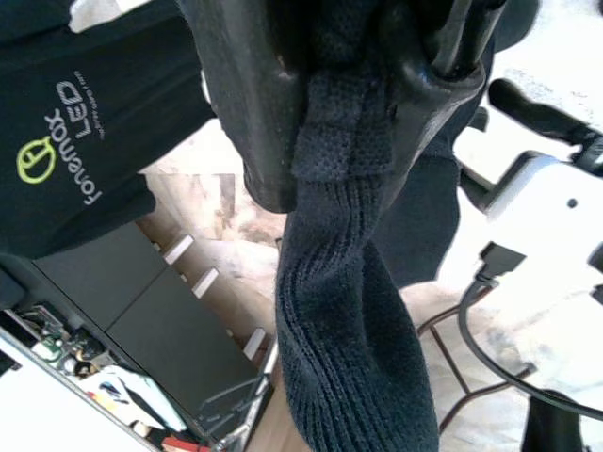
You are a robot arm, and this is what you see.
- Answer this for the image: the spot at (68, 16) closer to the camera than the spot at (294, 310)? (yes/no)
- No.
- Which is at less depth: the spot at (411, 434) or the spot at (414, 330)? Tell me briefly.
- The spot at (411, 434) is closest.
- The spot at (497, 241) or the spot at (310, 301), farther from camera? Tell me briefly.
- I think the spot at (497, 241).
- Report the depth value at the spot at (41, 334). Tell me briefly.
- Roughly 120.2 centimetres.
